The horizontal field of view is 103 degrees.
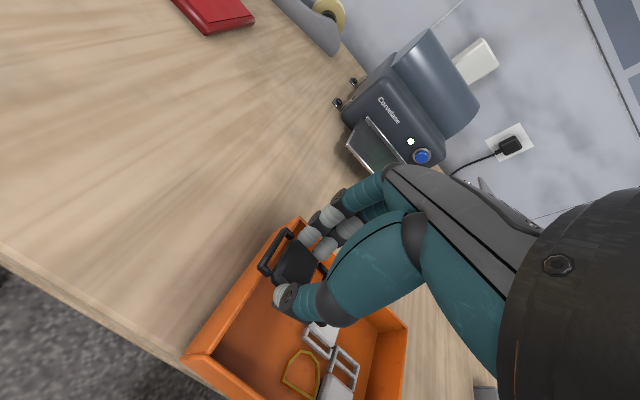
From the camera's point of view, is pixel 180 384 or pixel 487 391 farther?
pixel 180 384

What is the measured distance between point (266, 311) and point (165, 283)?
0.075 m

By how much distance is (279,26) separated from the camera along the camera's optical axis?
0.426 metres

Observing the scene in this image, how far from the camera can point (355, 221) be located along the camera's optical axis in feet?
0.523

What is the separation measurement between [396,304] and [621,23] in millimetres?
651

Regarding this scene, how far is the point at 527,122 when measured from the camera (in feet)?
1.984

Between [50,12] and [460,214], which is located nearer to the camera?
[460,214]

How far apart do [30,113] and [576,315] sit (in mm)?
253

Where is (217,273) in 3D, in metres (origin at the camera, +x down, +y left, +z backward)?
(0.055, 0.077, -0.192)

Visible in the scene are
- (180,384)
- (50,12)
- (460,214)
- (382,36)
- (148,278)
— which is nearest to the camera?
(460,214)

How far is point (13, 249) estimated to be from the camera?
13.0 cm

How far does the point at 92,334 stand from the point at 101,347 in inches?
1.69

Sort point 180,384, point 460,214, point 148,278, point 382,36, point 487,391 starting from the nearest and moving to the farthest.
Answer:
point 460,214
point 148,278
point 487,391
point 382,36
point 180,384

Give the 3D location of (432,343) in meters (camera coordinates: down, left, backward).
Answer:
(0.191, -0.150, -0.341)

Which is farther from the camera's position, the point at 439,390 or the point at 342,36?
the point at 342,36

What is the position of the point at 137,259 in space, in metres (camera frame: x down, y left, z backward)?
(0.038, 0.116, -0.163)

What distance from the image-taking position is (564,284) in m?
0.037

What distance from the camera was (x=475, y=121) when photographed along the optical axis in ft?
2.093

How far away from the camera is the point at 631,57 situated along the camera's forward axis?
48.6 centimetres

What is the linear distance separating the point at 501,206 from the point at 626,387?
47 millimetres

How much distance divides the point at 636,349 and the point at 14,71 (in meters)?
0.278

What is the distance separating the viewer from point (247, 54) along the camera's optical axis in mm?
333

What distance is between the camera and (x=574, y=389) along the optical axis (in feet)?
0.098
